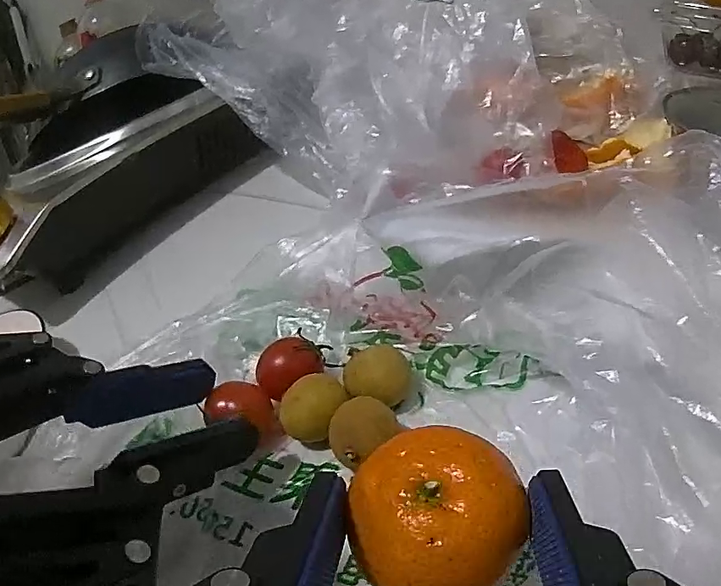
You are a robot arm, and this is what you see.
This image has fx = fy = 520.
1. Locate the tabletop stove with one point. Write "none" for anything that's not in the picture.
column 120, row 171
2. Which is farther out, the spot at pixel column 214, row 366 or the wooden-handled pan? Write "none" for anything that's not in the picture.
wooden-handled pan
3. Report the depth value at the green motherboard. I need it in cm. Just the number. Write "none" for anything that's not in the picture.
none
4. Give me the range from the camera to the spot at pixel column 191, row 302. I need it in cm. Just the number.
30.8
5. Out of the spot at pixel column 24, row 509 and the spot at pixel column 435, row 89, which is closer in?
spot at pixel column 24, row 509
